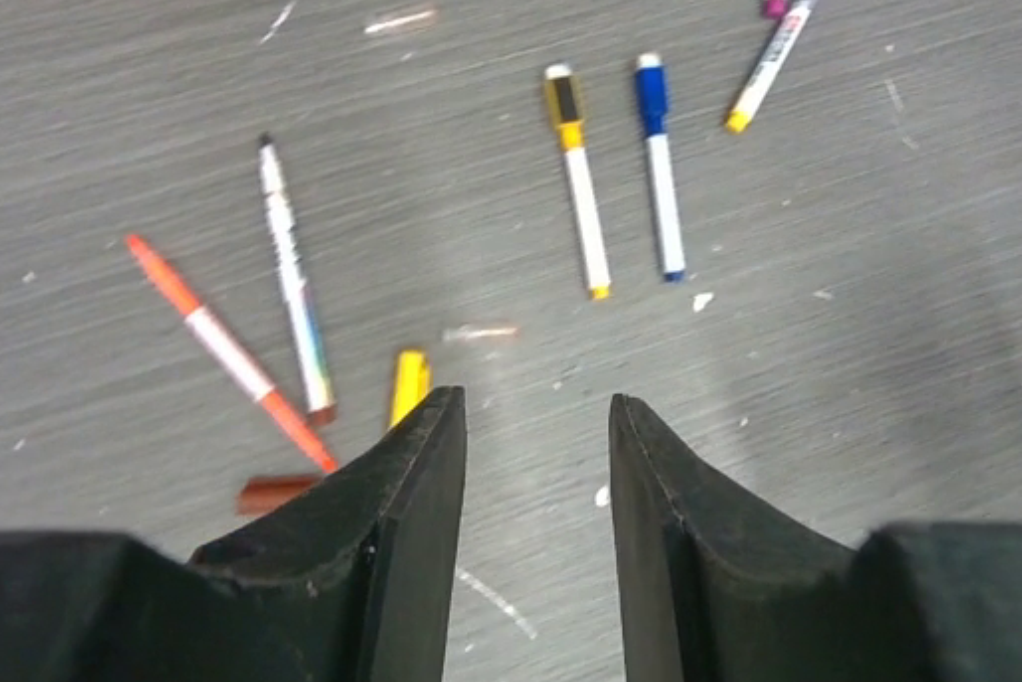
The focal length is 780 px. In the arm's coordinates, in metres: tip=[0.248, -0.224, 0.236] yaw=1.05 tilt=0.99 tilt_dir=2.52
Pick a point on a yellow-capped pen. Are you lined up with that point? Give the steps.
Yellow-capped pen: pixel (559, 84)
Going straight down, the gripper lands at: (461, 399)
Gap right in the picture ≈ 0.042 m
Gap up in the picture ≈ 0.148 m
Picture right, in the arm's axes = (cos(yaw), sin(yaw)) = (cos(1.05), sin(1.05)) = (0.498, 0.867)
Picture up, in the arm's axes = (-sin(yaw), cos(yaw)) = (-0.867, 0.498)
Move = gap right · picture right + gap up · picture up = 0.042 · (0.498, 0.867) + 0.148 · (-0.867, 0.498) = (-0.107, 0.110) m
Goal = tip + move = (0.248, -0.224) + (-0.107, 0.110) = (0.141, -0.114) m
Length of the move = √((-0.107)² + 0.110²) = 0.153 m
Lined up (within 0.02 m)? 0.153 ≥ 0.02, so no
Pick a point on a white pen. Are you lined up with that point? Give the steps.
White pen: pixel (321, 404)
Going straight down, the gripper lands at: (461, 399)
Gap right in the picture ≈ -0.063 m
Gap up in the picture ≈ -0.004 m
Picture right, in the arm's axes = (cos(yaw), sin(yaw)) = (cos(1.05), sin(1.05)) = (0.498, 0.867)
Picture up, in the arm's axes = (-sin(yaw), cos(yaw)) = (-0.867, 0.498)
Move = gap right · picture right + gap up · picture up = -0.063 · (0.498, 0.867) + (-0.004) · (-0.867, 0.498) = (-0.028, -0.057) m
Goal = tip + move = (0.248, -0.224) + (-0.028, -0.057) = (0.220, -0.281) m
Length of the move = √((-0.028)² + (-0.057)²) = 0.064 m
Lined up (within 0.02 m)? 0.064 ≥ 0.02, so no
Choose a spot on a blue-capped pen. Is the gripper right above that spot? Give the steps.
Blue-capped pen: pixel (653, 94)
Going straight down, the gripper lands at: (461, 399)
Gap right in the picture ≈ 0.087 m
Gap up in the picture ≈ 0.147 m
Picture right, in the arm's axes = (cos(yaw), sin(yaw)) = (cos(1.05), sin(1.05)) = (0.498, 0.867)
Picture up, in the arm's axes = (-sin(yaw), cos(yaw)) = (-0.867, 0.498)
Move = gap right · picture right + gap up · picture up = 0.087 · (0.498, 0.867) + 0.147 · (-0.867, 0.498) = (-0.084, 0.149) m
Goal = tip + move = (0.248, -0.224) + (-0.084, 0.149) = (0.164, -0.075) m
Length of the move = √((-0.084)² + 0.149²) = 0.171 m
Lined up (within 0.02 m)? 0.171 ≥ 0.02, so no
